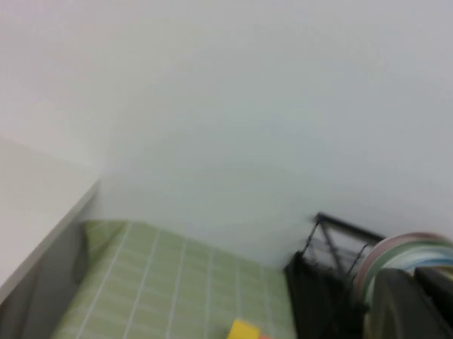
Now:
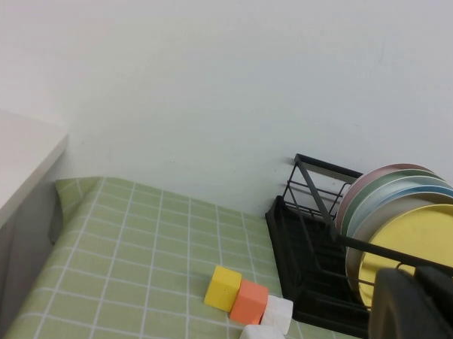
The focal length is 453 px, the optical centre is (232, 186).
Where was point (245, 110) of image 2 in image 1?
[271, 166]
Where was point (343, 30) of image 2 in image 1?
[370, 98]
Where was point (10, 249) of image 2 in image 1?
[33, 286]
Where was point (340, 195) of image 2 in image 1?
[360, 256]
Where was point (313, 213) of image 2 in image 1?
[332, 271]
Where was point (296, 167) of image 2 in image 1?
[318, 225]
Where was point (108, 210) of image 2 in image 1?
[133, 254]
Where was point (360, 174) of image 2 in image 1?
[382, 238]
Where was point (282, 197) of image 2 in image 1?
[302, 253]
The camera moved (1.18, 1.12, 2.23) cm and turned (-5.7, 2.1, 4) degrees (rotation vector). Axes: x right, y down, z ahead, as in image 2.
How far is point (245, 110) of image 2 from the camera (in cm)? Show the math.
Same point in image 1: (271, 166)
Lens distortion: small
Without the rotation = (271, 166) rotated by (5.7, -2.1, -4) degrees = (252, 119)
Shift in y = 119 - 110 = 9 px, too small to triangulate
Depth by eye: about 76.3 cm
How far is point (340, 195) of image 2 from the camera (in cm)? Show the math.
Same point in image 1: (360, 256)
Lens distortion: small
Without the rotation = (360, 256) rotated by (5.7, -2.1, -4) degrees = (344, 202)
Shift in y = 202 - 195 = 7 px, too small to triangulate
Depth by eye: about 84.5 cm
